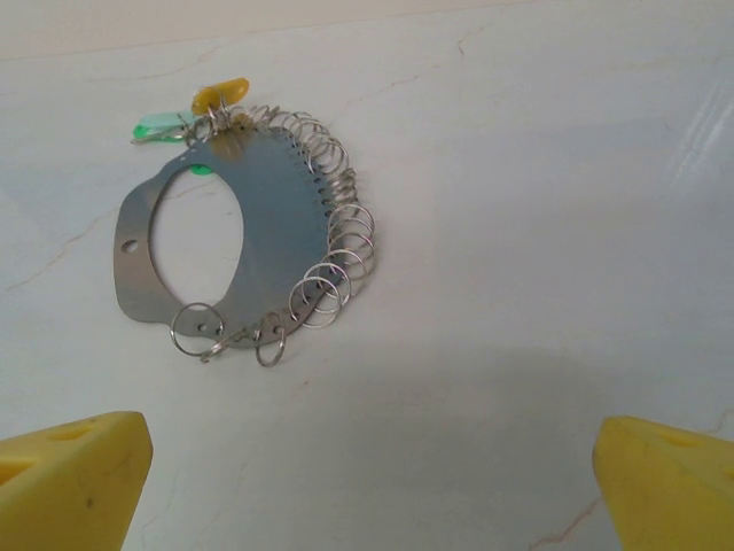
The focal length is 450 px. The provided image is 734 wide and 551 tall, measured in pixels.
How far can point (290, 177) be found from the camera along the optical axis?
262mm

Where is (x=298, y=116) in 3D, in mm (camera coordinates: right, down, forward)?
(-45, -108, 306)

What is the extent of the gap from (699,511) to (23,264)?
298mm

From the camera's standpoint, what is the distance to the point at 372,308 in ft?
0.652

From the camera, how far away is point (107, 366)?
0.195 m

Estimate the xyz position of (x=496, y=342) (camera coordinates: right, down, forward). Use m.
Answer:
(0.053, 0.027, 0.181)

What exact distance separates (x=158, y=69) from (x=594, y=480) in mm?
419

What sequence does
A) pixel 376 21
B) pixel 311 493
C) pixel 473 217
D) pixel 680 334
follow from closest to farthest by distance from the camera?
pixel 311 493, pixel 680 334, pixel 473 217, pixel 376 21

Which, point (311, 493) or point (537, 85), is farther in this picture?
point (537, 85)

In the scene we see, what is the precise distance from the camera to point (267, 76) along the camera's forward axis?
0.348m

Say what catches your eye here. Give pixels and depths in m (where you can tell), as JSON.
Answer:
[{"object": "keyring", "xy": [247, 224]}, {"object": "green tag", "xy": [162, 125], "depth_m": 0.312}]

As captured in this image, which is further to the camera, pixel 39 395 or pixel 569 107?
pixel 569 107

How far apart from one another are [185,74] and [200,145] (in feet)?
0.378

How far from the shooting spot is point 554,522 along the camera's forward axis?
13.9 cm

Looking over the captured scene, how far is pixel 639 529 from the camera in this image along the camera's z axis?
8.0 cm

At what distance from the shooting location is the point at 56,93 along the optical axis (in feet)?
1.227

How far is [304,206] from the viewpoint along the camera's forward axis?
0.244 meters

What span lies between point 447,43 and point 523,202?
0.188 metres
